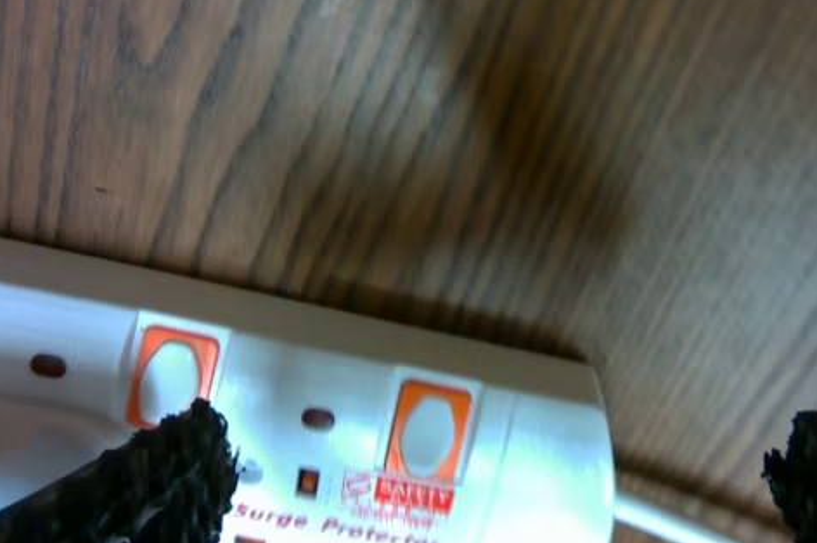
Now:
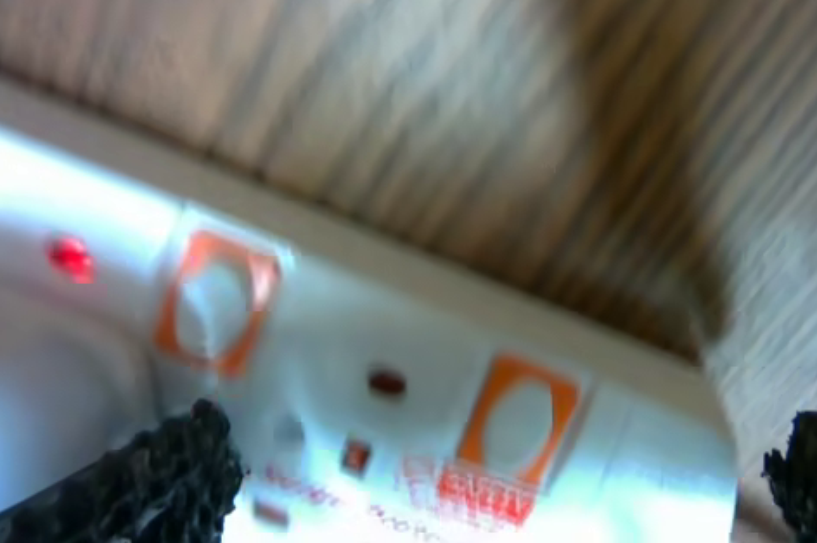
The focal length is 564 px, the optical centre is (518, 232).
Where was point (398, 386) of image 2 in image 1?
[330, 420]
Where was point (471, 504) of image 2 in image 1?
[405, 504]
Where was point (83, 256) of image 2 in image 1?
[63, 367]
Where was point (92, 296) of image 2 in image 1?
[72, 395]
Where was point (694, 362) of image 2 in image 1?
[577, 359]
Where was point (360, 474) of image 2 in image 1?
[313, 495]
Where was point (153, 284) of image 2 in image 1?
[120, 377]
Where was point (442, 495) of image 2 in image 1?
[380, 501]
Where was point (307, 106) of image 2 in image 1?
[223, 212]
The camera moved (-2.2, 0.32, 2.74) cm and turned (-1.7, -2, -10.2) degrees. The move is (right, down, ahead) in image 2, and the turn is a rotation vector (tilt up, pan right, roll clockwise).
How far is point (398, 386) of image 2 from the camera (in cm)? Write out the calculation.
Match in image 1: (330, 420)
Lens distortion: small
With the camera's turn undone = (330, 420) rotated by (1.7, 2, 10.2) degrees = (325, 366)
Parallax in x = 325 − 398 = -73 px
Pixels from centre = 325 − 518 = -193 px
Depth = (focal length × move right − pixels from centre × move ahead) / parallax = (564 × (-2.2) − (-193) × 2.74) / (-73) = (-1240.8 − (-528.82)) / (-73) = -711.98 / (-73) = 9.8 cm
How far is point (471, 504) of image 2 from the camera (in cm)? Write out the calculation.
Match in image 1: (405, 504)
Lens distortion: small
With the camera's turn undone = (405, 504) rotated by (1.7, 2, 10.2) degrees = (383, 460)
Parallax in x = 383 − 471 = -88 px
Pixels from centre = 383 − 518 = -135 px
Depth = (focal length × move right − pixels from centre × move ahead) / parallax = (564 × (-2.2) − (-135) × 2.74) / (-88) = (-1240.8 − (-369.9)) / (-88) = -870.9 / (-88) = 9.9 cm
